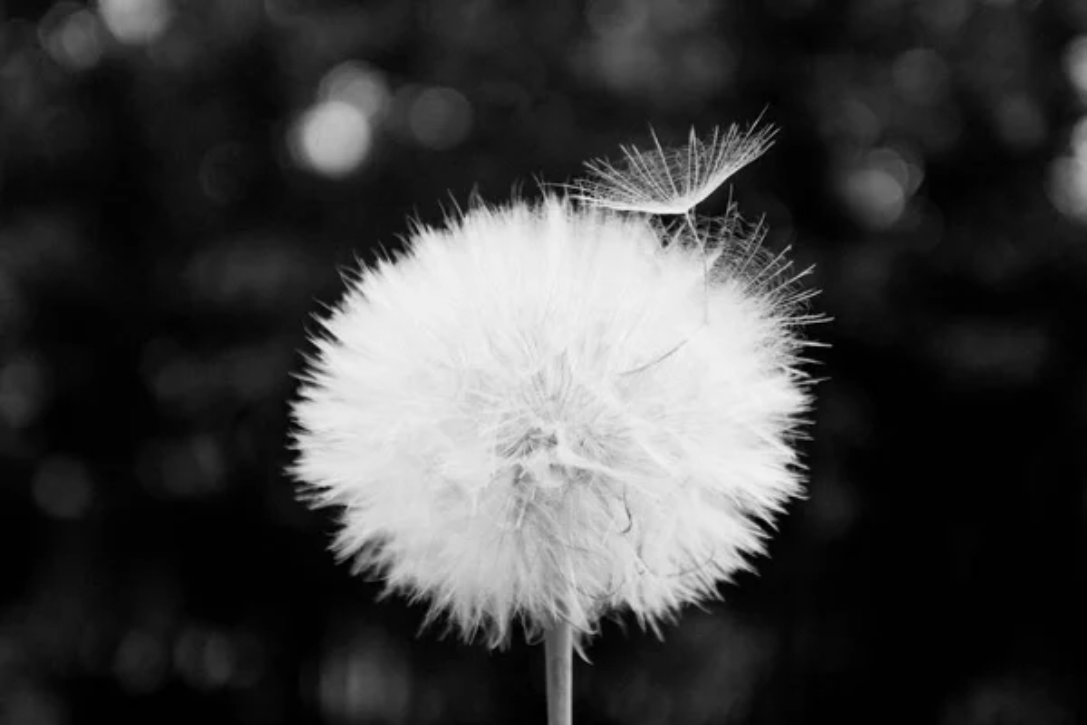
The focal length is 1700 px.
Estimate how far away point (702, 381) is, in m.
0.155
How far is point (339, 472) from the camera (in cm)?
15.9
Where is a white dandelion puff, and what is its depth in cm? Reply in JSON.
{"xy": [555, 414], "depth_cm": 15.6}
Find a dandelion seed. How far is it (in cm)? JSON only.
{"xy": [671, 173], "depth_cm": 16.3}
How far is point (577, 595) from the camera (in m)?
0.152
